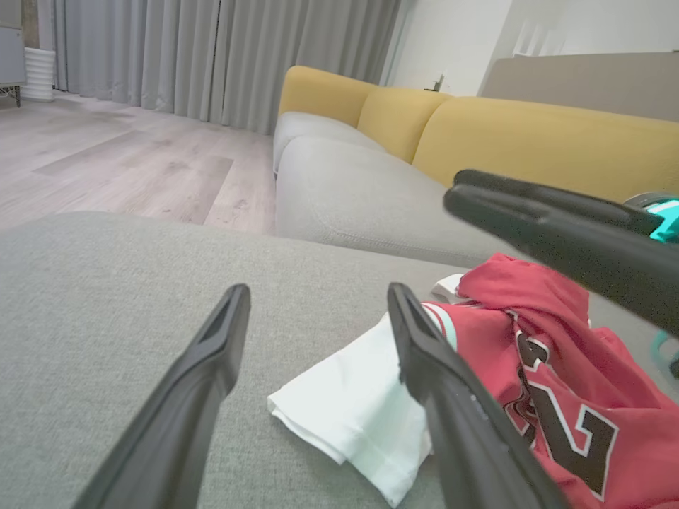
(1) how far between the point at (587,177) and the garment seen at (543,395)
I need it in centimetres.
Solution: Approx. 76.5 centimetres.
(2) How far is the point at (517,312) away from the point at (15,241) in centimetres?
Solution: Approx. 43.8 centimetres.
(3) Any idea how far the point at (234,89) is from the point at (262,375) in centimetres?
Solution: Approx. 358.5 centimetres.
(4) Estimate depth: the point at (496,79). I need it in centimetres.
Solution: Approx. 170.1 centimetres.
(5) Given 38 centimetres, is the garment seen at (543,395) nearer the camera than that? Return a boolean.
Solution: True
(6) Compute the norm of the vector from the point at (496,79) to the point at (393,448). I need it in centimetres.
Solution: Approx. 192.2 centimetres.
(7) The point at (587,177) and the point at (393,448): which one is nearer to the camera?
Solution: The point at (393,448).
(8) Does the point at (262,375) or the point at (234,89) sit farther from the camera?
Solution: The point at (234,89).
